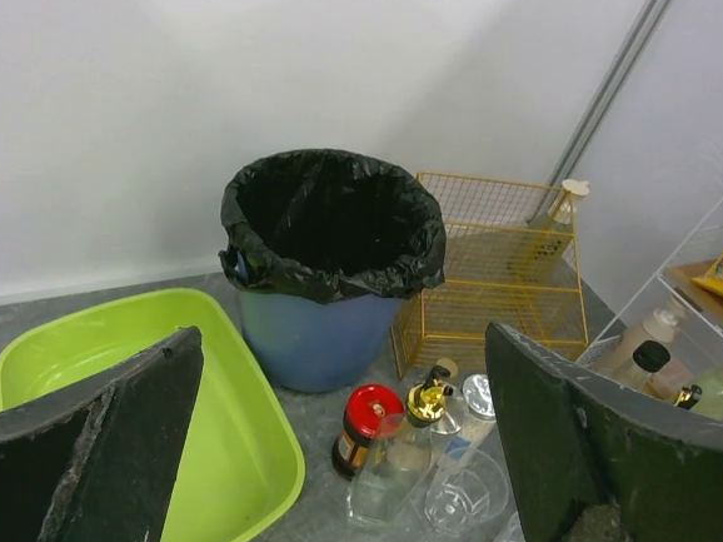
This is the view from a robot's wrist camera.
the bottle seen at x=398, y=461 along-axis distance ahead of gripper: 8.4 cm
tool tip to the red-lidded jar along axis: 17.0 cm
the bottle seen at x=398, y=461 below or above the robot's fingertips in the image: below
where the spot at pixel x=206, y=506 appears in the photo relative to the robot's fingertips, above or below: below
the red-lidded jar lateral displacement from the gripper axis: right: 3.1 cm
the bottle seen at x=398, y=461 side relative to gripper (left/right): right
